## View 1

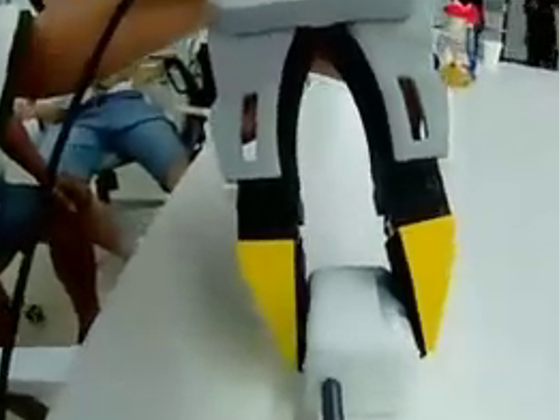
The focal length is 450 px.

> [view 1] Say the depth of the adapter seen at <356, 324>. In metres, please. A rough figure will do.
0.15 m
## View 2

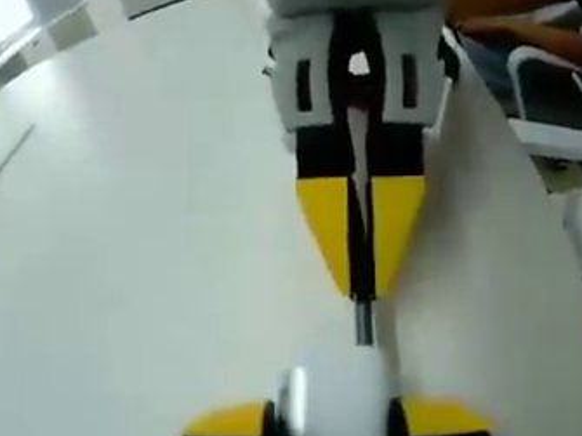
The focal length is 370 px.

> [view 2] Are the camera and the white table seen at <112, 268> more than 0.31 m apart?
No
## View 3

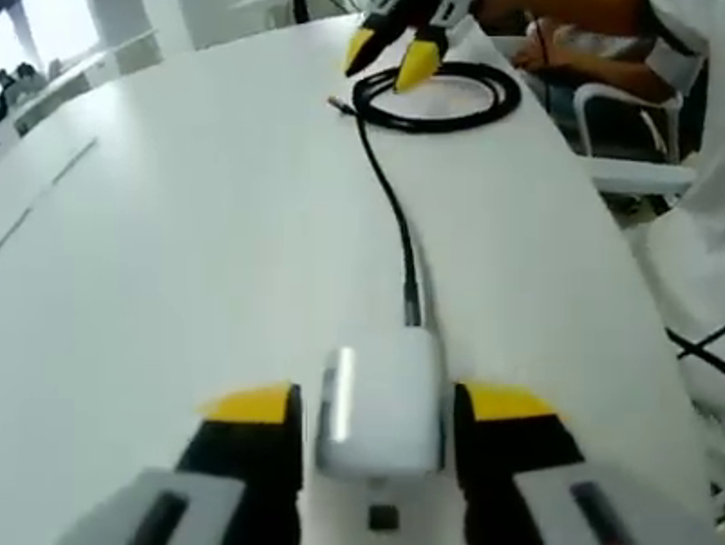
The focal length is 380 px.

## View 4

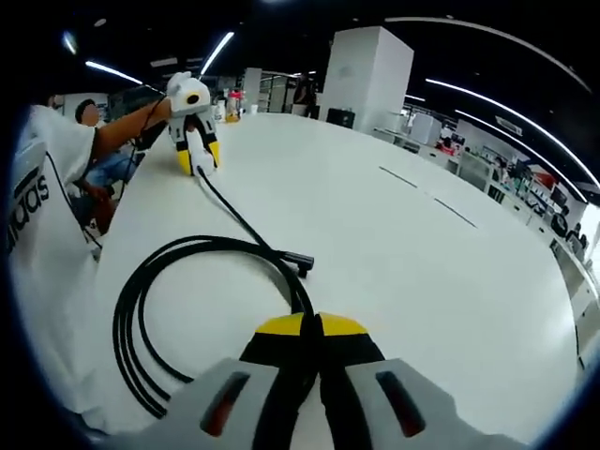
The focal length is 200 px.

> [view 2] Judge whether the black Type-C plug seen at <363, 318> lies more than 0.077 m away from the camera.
Yes
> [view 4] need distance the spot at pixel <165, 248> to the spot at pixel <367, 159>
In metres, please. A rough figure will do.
0.56 m
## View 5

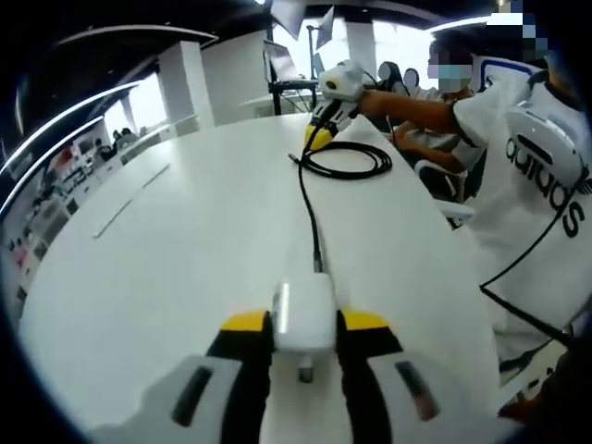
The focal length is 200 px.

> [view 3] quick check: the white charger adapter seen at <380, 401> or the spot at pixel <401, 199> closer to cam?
The white charger adapter seen at <380, 401>
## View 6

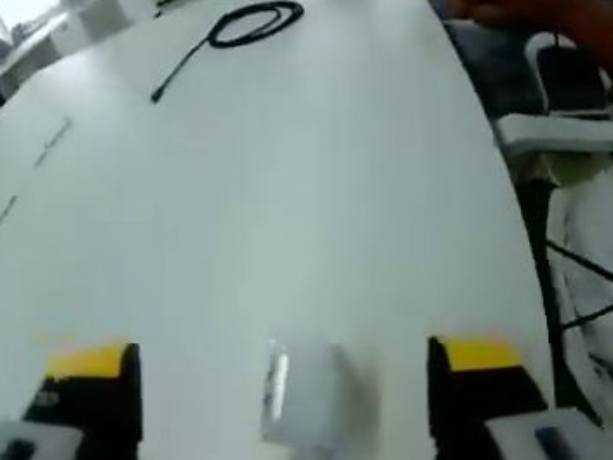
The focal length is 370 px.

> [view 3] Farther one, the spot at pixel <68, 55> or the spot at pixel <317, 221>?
The spot at pixel <68, 55>
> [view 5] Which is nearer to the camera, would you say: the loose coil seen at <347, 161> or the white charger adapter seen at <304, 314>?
The white charger adapter
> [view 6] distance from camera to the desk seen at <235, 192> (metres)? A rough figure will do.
0.29 m
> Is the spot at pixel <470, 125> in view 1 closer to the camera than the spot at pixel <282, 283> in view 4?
No
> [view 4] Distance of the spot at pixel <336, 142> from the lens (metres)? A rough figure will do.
0.70 m
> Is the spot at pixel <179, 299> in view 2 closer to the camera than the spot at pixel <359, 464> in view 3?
No
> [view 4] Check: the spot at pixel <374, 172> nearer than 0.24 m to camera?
No
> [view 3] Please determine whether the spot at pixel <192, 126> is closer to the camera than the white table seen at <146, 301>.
No
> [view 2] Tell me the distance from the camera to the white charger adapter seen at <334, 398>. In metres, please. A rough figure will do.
0.10 m
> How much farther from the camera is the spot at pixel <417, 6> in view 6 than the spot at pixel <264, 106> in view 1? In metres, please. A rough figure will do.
0.25 m
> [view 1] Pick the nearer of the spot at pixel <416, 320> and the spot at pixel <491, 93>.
The spot at pixel <416, 320>
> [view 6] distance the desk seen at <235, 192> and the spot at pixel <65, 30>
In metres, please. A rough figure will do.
3.19 m
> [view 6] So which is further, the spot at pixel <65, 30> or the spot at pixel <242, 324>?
The spot at pixel <65, 30>
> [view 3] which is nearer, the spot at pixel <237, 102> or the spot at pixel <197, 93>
The spot at pixel <237, 102>
